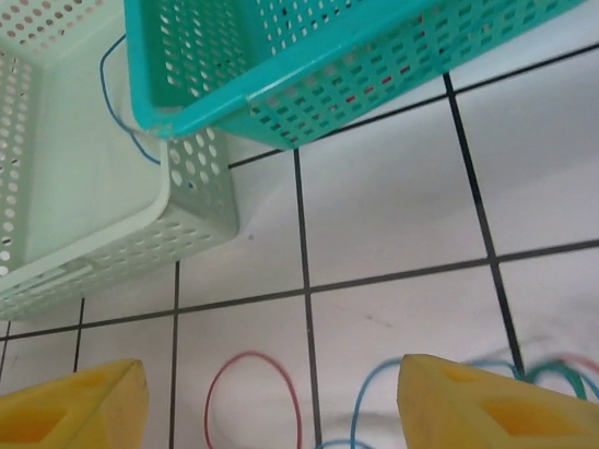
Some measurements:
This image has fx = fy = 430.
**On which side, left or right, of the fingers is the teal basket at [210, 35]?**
left

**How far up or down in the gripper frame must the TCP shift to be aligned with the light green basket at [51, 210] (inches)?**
down 4

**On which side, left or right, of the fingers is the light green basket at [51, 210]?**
left

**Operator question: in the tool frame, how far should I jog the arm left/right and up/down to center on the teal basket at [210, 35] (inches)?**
left 2 and up 2

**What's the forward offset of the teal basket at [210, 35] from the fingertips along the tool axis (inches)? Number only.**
10

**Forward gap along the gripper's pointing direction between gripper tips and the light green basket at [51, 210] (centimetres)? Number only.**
30

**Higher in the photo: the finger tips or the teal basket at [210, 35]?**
the teal basket at [210, 35]

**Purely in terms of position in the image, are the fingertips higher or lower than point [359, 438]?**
higher

